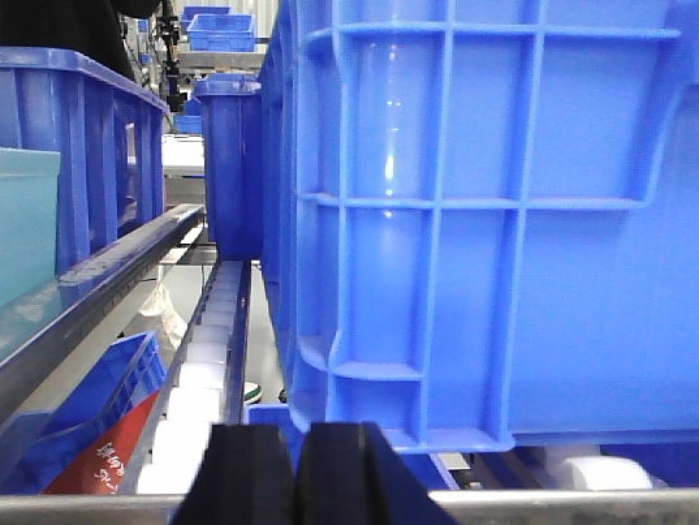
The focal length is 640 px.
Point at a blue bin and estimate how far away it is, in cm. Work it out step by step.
Position in the image: (231, 97)
Edges: (227, 74), (229, 258)
Apparent span = √((229 − 227)² + (258 − 74)²) = 184 px
Actual span ≈ 18.0 cm
Distance = focal length × actual span / apparent span = 640 × 18.0 / 184 = 62.6 cm
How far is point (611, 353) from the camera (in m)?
0.240
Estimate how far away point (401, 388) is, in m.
0.229
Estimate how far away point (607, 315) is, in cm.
23.2
